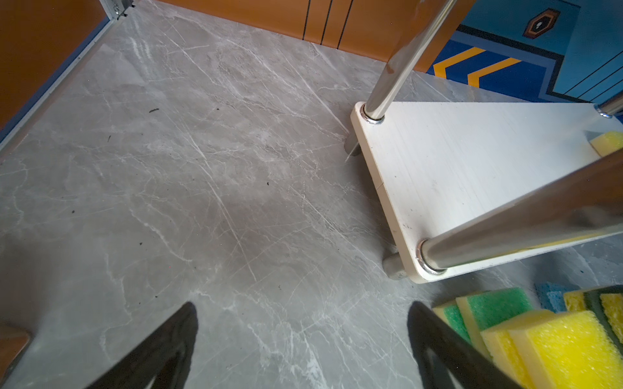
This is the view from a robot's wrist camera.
Distance of the point at (48, 218) from the lens? A rough figure will do. Answer: Maybe 210 mm.
Quick check: how far is the point at (517, 148) from the point at (523, 21)? A rough figure will do. Answer: Best guess: 274 mm.
Is the point at (434, 51) in excess of 340 mm from the lens? (Y/N) Answer: Y
At what distance from the camera does the point at (523, 21) appear? A rough figure will do. Answer: 389 mm from the camera.
How far away does the point at (190, 346) sit from the point where this was shot? A rough figure will do. Answer: Its depth is about 87 mm.
distance the point at (434, 51) and the point at (48, 218)
A rough figure will do. Answer: Around 630 mm, point to point.
